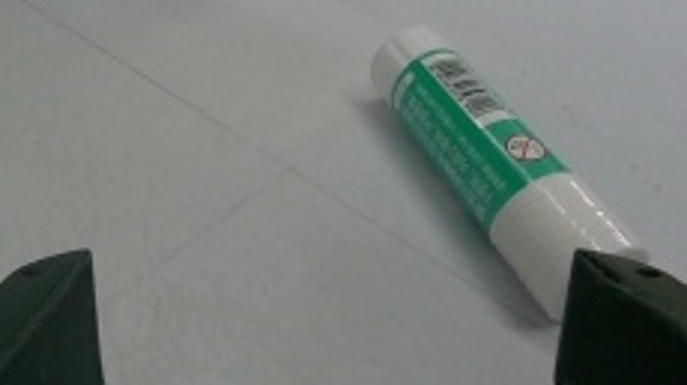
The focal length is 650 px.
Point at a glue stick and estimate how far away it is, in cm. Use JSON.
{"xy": [542, 216], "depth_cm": 15.0}
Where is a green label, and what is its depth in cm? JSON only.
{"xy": [488, 156], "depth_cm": 16.4}
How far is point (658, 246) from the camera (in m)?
0.176
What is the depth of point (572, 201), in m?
0.150
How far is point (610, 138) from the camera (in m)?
0.205
